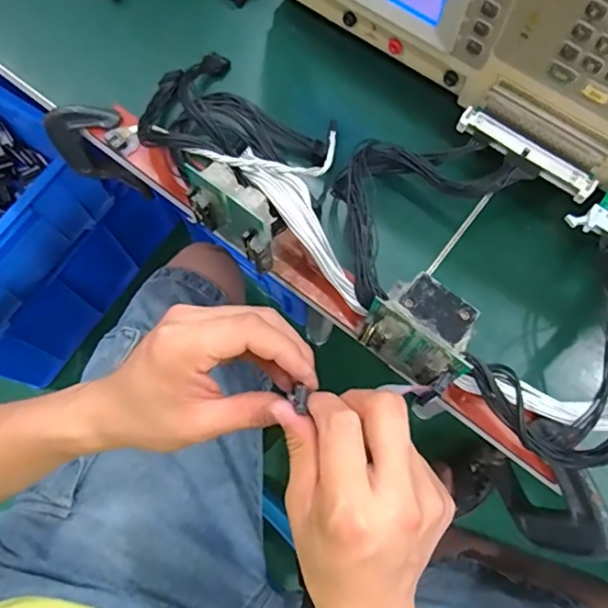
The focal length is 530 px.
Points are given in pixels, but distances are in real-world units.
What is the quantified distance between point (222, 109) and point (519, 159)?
0.211 m

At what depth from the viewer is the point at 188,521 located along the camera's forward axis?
0.481m

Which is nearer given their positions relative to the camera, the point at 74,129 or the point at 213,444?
the point at 74,129

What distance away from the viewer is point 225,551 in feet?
1.589

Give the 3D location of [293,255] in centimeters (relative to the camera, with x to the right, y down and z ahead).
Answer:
(-0.8, -3.4, 37.7)

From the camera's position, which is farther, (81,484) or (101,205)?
(101,205)

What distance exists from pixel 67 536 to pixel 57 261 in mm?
554

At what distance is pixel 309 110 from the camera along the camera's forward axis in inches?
16.16

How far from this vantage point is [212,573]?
46.1cm

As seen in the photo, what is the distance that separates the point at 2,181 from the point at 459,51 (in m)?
0.813

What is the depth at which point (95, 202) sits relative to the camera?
0.860m

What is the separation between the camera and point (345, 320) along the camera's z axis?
36.6 centimetres

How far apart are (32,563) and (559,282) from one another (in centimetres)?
47.0

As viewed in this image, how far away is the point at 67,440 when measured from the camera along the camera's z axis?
12.37 inches

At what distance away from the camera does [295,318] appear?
1.138m

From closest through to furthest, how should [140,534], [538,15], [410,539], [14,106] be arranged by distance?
[410,539] → [538,15] → [140,534] → [14,106]

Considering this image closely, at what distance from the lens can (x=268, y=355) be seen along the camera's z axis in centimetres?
28.9

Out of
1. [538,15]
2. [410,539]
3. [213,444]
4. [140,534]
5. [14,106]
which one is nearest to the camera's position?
[410,539]

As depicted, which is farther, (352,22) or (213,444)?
(213,444)

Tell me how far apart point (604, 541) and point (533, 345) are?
0.123 m

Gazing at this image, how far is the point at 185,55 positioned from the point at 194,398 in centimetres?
31.3

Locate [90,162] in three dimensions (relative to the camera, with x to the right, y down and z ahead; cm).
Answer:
(-18.3, -12.2, 45.3)

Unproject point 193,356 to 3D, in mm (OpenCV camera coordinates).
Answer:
(-59, 28, 281)
